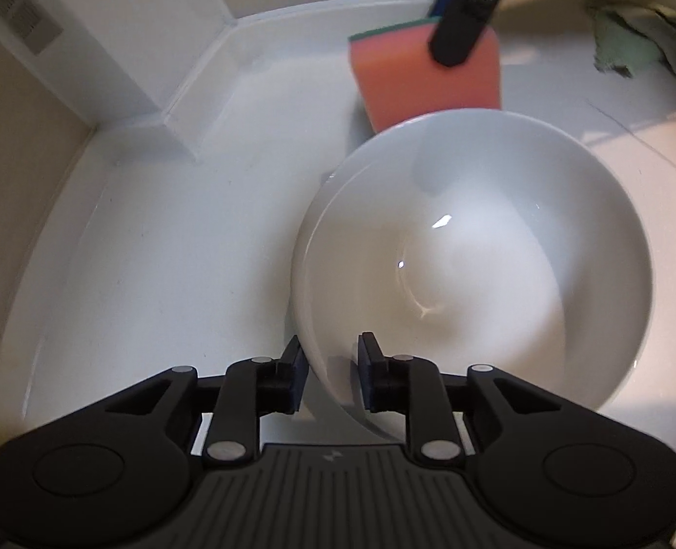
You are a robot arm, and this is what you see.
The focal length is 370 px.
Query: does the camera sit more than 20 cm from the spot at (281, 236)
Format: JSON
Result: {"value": true}
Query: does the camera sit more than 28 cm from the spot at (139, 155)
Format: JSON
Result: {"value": true}
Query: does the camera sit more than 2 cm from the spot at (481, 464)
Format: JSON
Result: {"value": true}
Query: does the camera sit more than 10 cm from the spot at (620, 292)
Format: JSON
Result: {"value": true}
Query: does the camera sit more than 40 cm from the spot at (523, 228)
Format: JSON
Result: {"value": false}
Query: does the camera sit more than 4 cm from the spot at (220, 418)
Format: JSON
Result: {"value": true}
